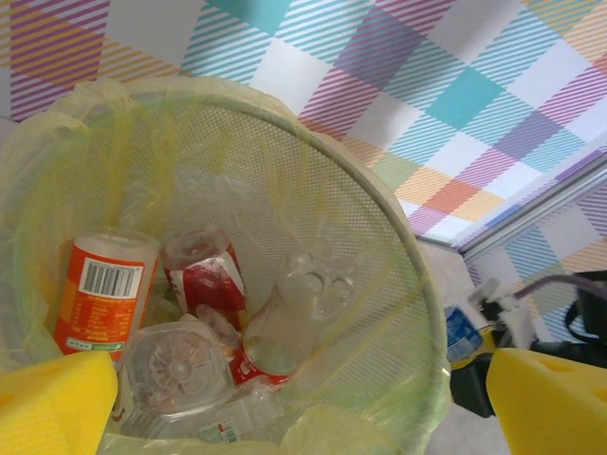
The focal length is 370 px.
distance from camera to pixel (348, 49) - 477mm
far object pixel (438, 366) vs pixel (387, 292) - Pixel (387, 292)
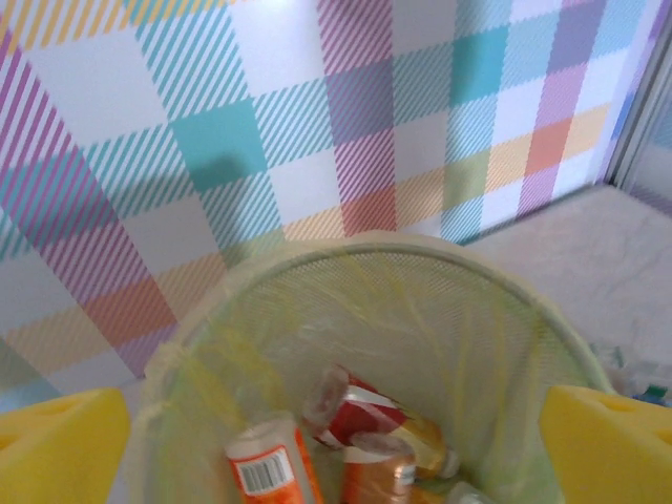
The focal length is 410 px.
distance from camera to pixel (332, 279) - 333mm
far object pixel (478, 447) vs pixel (392, 75) - Pixel (392, 75)
